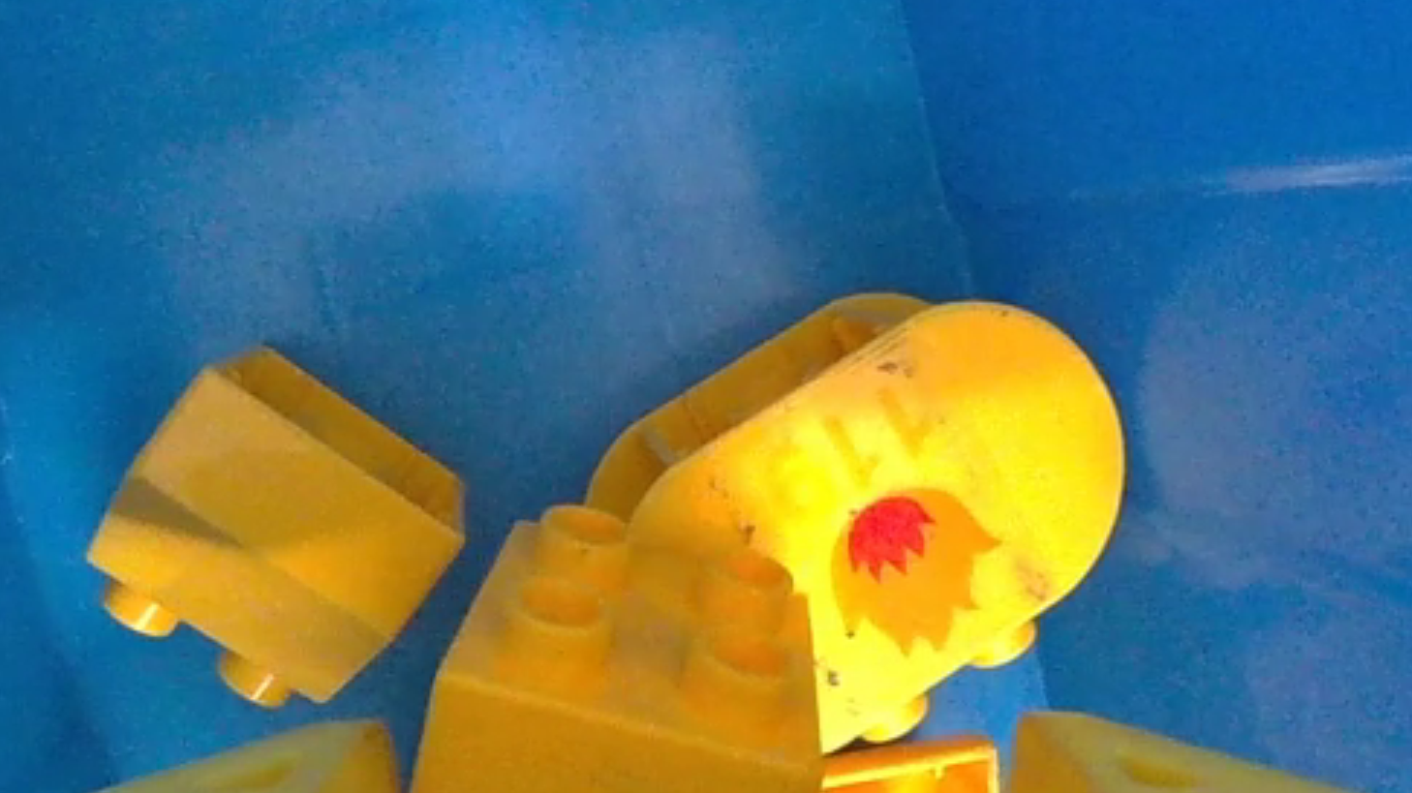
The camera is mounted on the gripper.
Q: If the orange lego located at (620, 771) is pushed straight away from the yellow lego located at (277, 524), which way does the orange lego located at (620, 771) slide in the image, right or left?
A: right
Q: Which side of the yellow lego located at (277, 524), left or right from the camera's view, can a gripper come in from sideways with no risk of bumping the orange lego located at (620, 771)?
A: left
